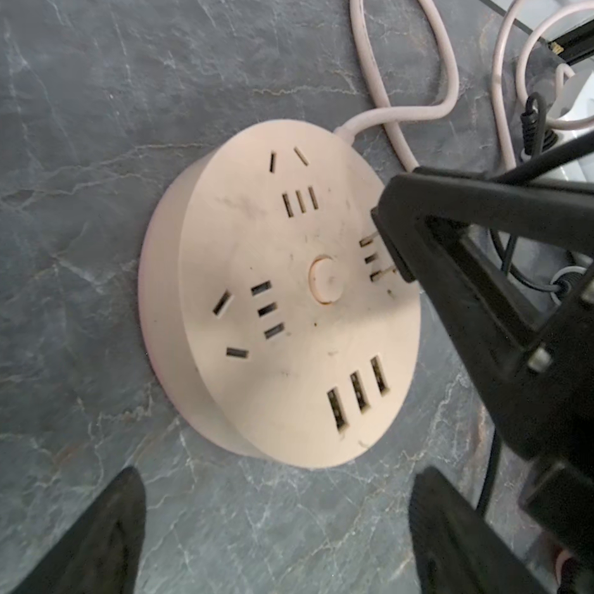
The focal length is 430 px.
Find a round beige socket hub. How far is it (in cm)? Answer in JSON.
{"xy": [279, 308], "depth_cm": 13.0}
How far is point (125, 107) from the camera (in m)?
0.142
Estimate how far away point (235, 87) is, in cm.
17.5
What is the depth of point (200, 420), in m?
0.127
